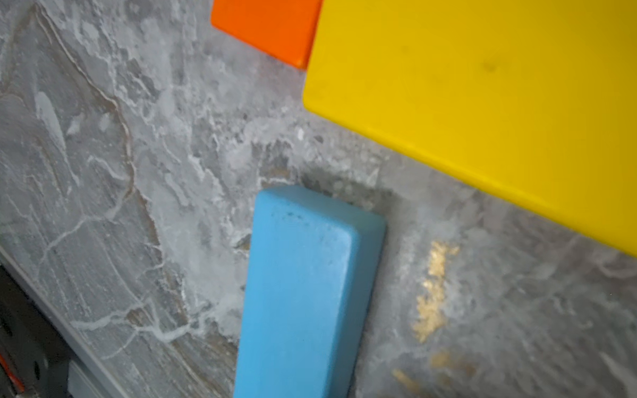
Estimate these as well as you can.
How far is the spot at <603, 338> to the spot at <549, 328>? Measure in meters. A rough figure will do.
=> Around 0.01 meters.
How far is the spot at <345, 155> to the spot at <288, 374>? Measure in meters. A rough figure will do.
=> Around 0.05 meters.
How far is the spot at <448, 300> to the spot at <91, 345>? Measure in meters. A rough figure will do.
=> Around 0.17 meters.
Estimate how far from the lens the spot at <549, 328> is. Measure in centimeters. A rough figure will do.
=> Around 6 centimeters.
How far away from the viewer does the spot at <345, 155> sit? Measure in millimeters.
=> Around 86 millimeters.
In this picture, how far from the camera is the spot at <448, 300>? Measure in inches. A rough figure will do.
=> Around 3 inches.
